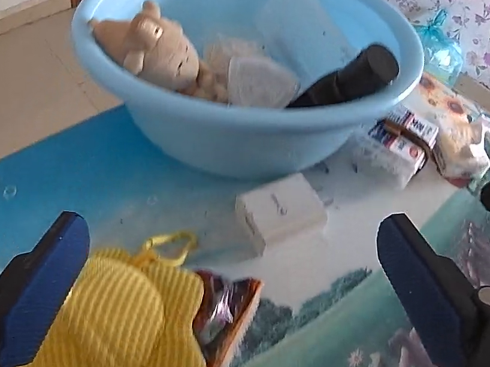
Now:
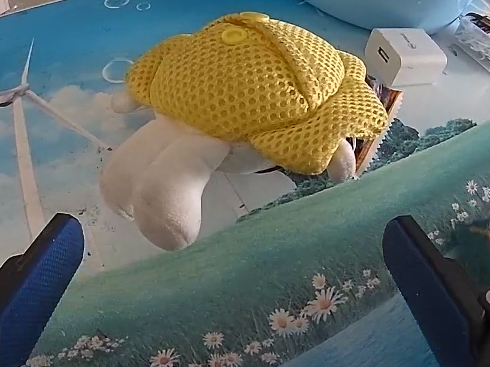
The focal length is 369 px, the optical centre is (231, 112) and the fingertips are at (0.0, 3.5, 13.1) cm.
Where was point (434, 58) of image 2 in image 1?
[309, 218]
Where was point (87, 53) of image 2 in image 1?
out of view
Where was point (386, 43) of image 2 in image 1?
[250, 216]
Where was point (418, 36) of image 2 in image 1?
[293, 191]
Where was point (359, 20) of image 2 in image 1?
[232, 171]
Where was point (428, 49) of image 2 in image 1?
[301, 209]
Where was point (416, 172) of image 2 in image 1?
[284, 360]
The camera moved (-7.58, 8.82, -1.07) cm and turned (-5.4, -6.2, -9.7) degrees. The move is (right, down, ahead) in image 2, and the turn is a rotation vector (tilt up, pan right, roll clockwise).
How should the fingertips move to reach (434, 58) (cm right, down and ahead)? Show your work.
In image 1: (309, 218)
Lens distortion: too large to triangulate
Depth by eye ≈ 21.7 cm
Right of the camera ≈ 13.5 cm
Down from the camera ≈ -3.6 cm
From the fingertips = (right, down, depth) − fingertips = (13.5, -3.6, 21.7) − (0.0, 3.5, 13.1) = (13.5, -7.1, 8.6) cm
Between the fingers? no
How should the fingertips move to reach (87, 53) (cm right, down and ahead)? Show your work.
In image 1: out of view, so can't triangulate
Depth by eye ≈ 21.8 cm
Right of the camera ≈ -9.1 cm
Down from the camera ≈ -3.7 cm
From the fingertips = (right, down, depth) − fingertips = (-9.1, -3.7, 21.8) − (0.0, 3.5, 13.1) = (-9.1, -7.2, 8.7) cm
Between the fingers? no
